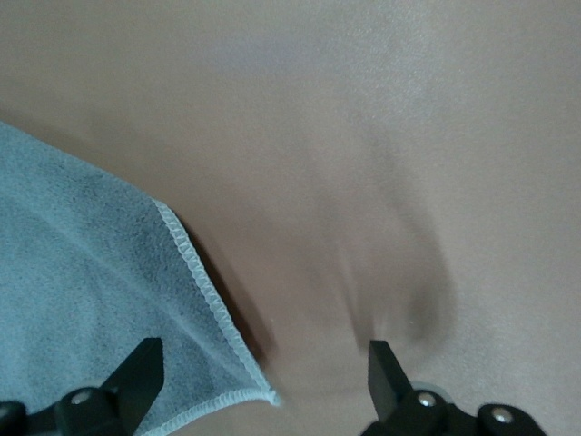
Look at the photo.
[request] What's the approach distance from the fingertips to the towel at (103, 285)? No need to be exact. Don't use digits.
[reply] three centimetres
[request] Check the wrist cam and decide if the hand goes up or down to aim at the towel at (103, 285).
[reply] up
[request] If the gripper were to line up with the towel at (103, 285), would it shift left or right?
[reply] left
